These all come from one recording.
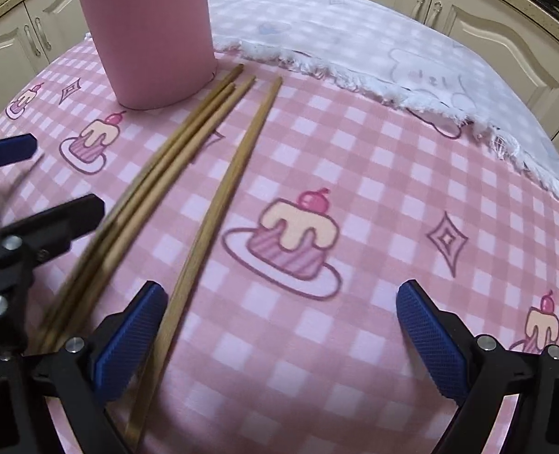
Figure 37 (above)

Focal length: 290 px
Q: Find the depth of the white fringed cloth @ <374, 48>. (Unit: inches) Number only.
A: 7.9
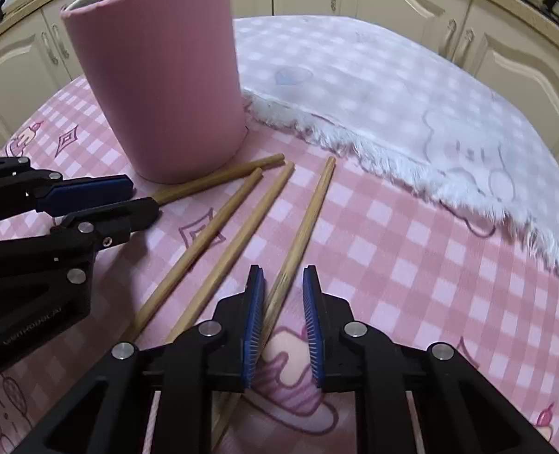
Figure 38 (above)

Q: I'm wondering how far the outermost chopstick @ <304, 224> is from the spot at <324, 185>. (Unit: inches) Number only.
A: 1.0
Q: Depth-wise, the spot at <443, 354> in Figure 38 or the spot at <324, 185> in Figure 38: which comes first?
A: spot at <443, 354> in Figure 38
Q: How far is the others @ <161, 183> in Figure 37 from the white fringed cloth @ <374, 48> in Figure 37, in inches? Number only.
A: 7.9
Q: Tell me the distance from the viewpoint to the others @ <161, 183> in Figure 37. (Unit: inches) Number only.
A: 5.4
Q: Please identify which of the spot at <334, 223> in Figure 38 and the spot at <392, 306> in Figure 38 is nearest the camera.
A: spot at <392, 306> in Figure 38
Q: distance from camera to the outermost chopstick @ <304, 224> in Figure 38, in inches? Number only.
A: 5.7
